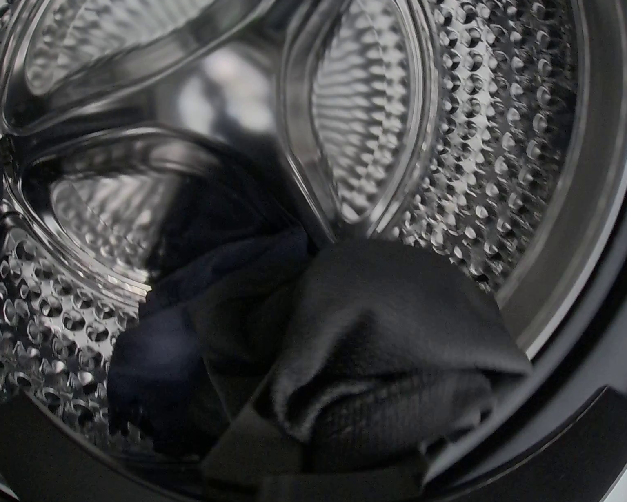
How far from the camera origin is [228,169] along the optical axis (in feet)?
0.539

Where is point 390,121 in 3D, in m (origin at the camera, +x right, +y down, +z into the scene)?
(0.096, -0.159, 0.224)

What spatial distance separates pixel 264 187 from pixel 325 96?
4.07 inches

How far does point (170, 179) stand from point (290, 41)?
0.504 feet

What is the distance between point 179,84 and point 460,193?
296mm

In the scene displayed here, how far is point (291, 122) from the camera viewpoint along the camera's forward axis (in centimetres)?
15.7

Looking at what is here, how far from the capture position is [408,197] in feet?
0.884

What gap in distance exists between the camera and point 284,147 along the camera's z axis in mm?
169

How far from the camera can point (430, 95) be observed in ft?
0.670

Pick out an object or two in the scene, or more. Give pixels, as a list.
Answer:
- dark grey garment (384, 346)
- perforated steel drum (507, 76)

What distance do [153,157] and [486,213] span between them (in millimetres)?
329

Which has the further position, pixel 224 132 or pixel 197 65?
pixel 224 132

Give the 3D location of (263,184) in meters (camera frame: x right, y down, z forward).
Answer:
(-0.046, -0.060, 0.183)

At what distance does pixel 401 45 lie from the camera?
16.4cm

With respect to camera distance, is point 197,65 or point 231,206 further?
point 231,206

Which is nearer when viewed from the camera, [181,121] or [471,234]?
[181,121]

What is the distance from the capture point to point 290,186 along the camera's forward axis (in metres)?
0.196

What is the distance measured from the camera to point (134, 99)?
0.334 feet
